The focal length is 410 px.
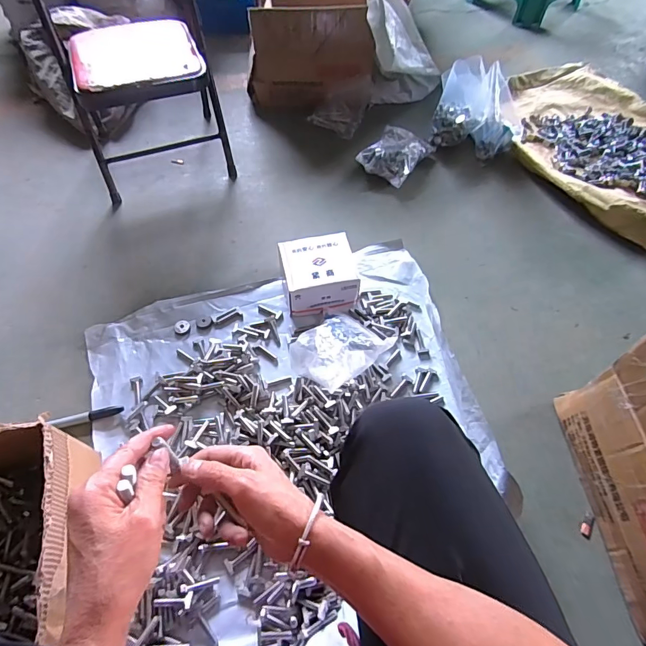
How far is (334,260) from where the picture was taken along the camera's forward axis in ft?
2.700

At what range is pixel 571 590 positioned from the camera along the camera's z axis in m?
0.619

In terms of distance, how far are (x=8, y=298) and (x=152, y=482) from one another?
817 millimetres

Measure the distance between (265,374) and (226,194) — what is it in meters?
0.531

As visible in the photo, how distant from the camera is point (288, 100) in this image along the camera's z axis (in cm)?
122.6

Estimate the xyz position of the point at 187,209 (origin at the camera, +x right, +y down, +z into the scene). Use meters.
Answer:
(-0.349, -0.292, 1.029)

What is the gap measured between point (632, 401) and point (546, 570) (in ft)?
0.924

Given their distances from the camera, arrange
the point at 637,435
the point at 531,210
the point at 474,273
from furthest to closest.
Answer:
the point at 531,210 → the point at 474,273 → the point at 637,435

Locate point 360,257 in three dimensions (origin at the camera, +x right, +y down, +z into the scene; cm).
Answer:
(8.6, -15.3, 94.8)

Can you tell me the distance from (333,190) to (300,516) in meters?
0.905

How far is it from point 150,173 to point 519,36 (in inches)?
57.11

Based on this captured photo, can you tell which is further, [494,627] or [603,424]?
[603,424]

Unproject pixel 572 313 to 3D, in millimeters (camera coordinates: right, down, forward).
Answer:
(527, -22, 887)

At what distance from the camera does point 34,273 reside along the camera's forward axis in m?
0.901

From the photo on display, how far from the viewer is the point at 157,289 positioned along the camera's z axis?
2.928 ft

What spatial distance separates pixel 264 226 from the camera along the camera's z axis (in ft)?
3.289

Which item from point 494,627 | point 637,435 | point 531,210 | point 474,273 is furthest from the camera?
point 531,210

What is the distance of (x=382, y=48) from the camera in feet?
3.414

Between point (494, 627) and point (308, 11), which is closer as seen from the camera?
point (494, 627)

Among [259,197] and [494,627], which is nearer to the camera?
[494,627]

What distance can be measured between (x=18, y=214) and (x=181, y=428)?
0.747 m

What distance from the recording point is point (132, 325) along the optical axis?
2.725 feet

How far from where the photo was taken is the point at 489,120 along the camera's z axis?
1.102m
